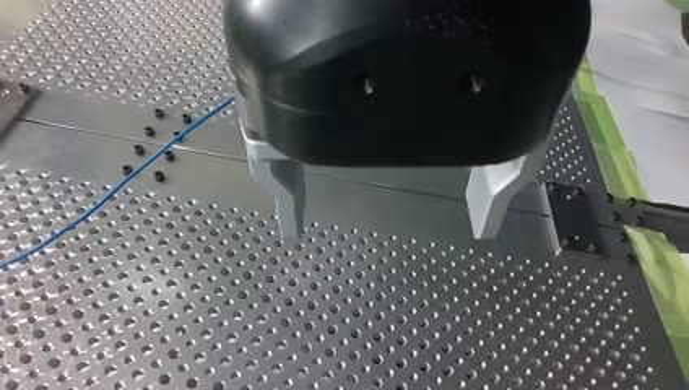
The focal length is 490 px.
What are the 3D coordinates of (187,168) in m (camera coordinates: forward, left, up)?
(0.504, 0.166, 0.043)

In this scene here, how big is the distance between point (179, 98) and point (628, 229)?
532 mm

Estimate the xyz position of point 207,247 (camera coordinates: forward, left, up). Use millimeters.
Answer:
(449, 130, -34)

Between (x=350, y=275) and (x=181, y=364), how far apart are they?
6.34 inches

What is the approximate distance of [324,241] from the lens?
1.561 feet

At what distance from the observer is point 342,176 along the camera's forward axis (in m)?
0.54

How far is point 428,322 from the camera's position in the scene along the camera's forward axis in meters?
0.44

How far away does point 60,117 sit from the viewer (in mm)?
518

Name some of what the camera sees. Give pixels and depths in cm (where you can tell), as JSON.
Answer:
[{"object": "blue cable", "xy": [122, 184]}, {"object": "central plate", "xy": [382, 190], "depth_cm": 53.3}]

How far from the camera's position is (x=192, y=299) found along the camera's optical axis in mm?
413

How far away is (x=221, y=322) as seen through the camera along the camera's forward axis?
40.7 centimetres

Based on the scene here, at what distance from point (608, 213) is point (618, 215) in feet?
0.04

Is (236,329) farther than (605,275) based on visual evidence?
No

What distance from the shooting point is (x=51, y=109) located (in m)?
0.52

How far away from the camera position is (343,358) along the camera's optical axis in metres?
0.40

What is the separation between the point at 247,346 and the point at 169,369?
0.06m

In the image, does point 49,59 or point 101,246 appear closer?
point 101,246

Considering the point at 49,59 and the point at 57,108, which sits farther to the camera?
the point at 49,59
